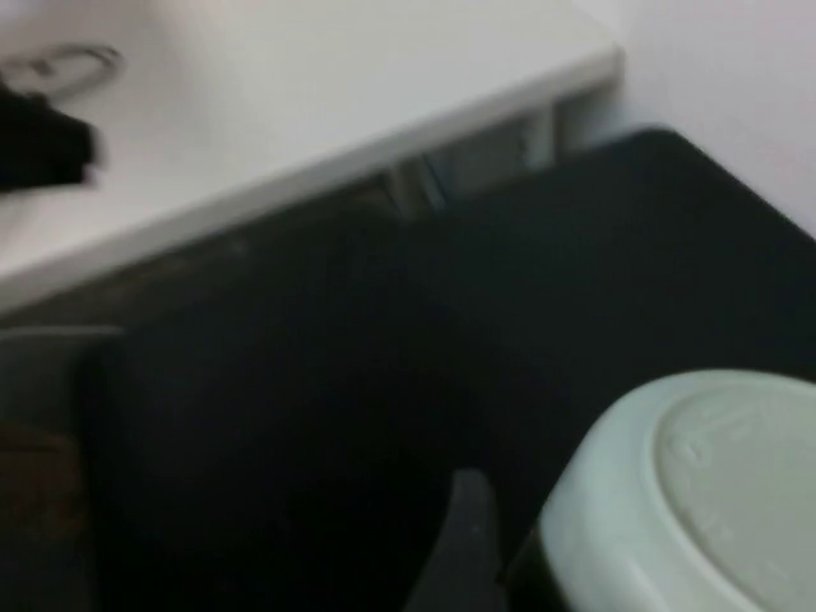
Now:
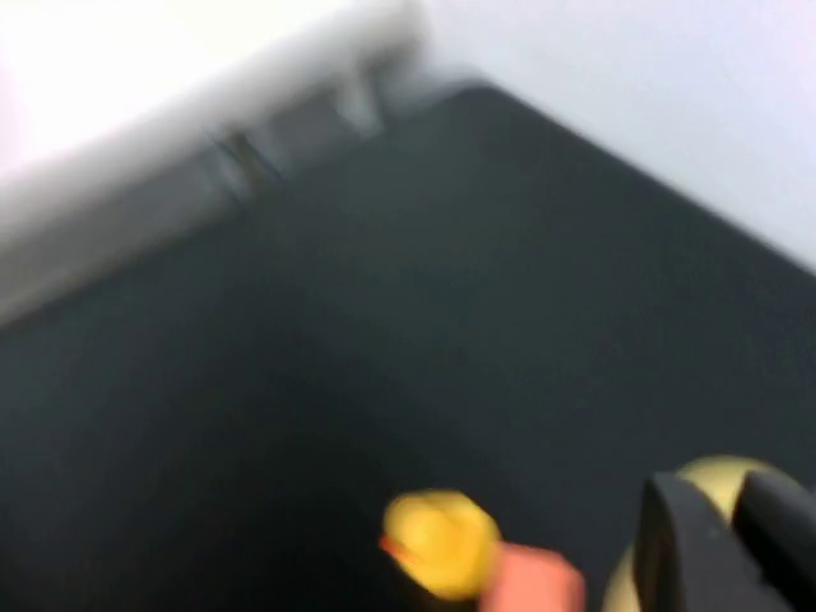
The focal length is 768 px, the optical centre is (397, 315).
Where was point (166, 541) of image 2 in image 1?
[348, 527]
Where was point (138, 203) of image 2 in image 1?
[320, 206]
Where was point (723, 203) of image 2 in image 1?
out of view
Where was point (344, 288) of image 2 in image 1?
[509, 321]
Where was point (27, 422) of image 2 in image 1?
[231, 402]
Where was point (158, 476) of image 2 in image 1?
[342, 468]
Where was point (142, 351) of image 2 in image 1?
[329, 353]
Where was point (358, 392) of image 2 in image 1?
[518, 422]
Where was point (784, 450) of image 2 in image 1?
out of view
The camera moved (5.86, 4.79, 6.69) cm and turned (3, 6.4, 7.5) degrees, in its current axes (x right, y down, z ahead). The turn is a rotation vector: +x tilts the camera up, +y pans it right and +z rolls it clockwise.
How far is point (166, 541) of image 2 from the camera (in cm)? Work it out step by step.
In image 1: (348, 527)
Lens distortion: small
Corrected for the turn = (348, 527) rotated by (-3, -6.4, -7.5) degrees = (291, 584)
Disparity in x = 291 - 166 = 125 px
Pixels from centre = 291 - 397 = -106 px
Depth = (focal length * move right - pixels from centre * move ahead) / disparity = (768 * 5.86 - (-106) * 6.69) / 125 = (4500.48 - (-709.14)) / 125 = 5209.62 / 125 = 41.7 cm
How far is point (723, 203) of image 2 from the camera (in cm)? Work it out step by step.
In image 1: out of view, so can't triangulate
Depth by eye: about 53.0 cm
